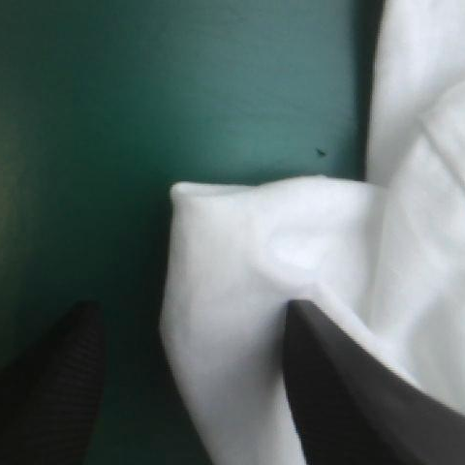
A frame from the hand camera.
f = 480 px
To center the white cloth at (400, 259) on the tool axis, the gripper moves 0.052m right and 0.016m up.
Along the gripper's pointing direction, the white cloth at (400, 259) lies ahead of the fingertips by 0.010m.
